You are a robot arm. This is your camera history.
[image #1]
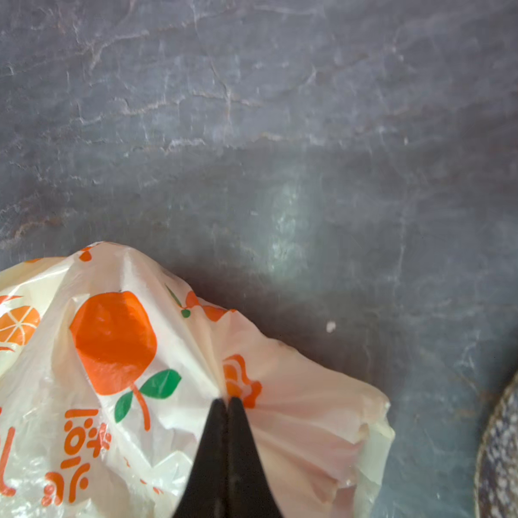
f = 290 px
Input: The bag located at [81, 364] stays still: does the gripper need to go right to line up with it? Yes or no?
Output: No
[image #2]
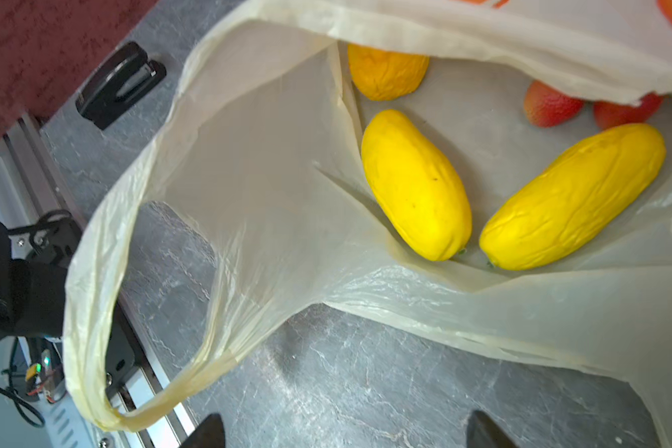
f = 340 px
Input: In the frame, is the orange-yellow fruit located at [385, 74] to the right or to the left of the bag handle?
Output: Right
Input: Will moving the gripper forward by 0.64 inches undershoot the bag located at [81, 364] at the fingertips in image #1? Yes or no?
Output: Yes
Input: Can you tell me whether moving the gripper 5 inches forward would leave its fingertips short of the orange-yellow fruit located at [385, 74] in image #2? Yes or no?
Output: Yes
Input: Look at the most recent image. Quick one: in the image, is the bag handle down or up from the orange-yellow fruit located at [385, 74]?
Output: Down
